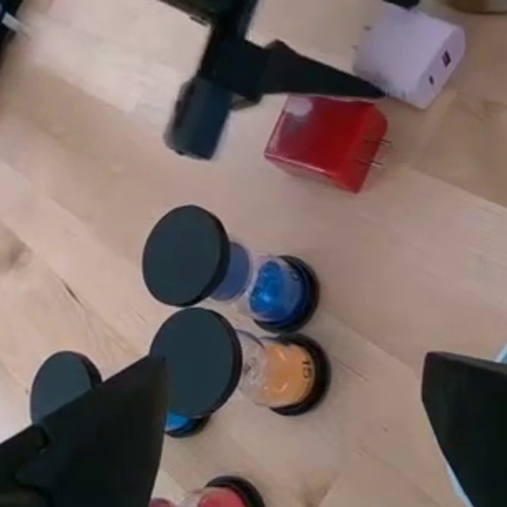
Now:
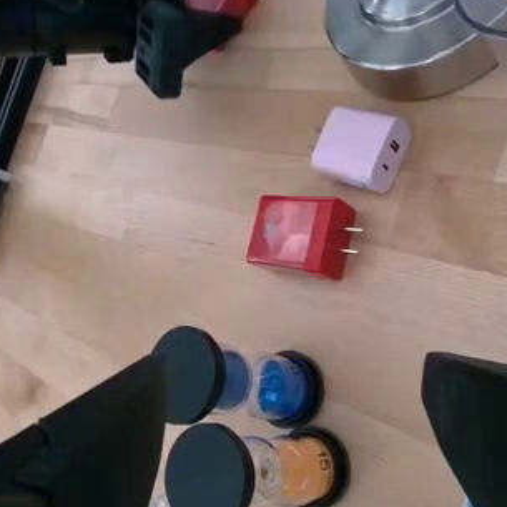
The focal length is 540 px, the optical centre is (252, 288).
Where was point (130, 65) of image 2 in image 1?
out of view
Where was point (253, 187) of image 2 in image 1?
hidden
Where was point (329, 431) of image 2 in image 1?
[316, 342]
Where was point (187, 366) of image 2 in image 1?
[191, 248]
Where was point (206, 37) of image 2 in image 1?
out of view
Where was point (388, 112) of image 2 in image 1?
[447, 20]
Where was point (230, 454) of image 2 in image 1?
[221, 343]
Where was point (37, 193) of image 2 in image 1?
[46, 47]
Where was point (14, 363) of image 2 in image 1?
out of view
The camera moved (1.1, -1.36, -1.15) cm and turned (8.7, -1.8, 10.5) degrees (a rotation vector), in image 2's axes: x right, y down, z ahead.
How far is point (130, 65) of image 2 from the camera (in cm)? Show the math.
In image 1: out of view, so can't triangulate
Depth: about 51.4 cm
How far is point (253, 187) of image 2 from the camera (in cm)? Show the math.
In image 1: hidden, so can't triangulate
Depth: about 38.5 cm
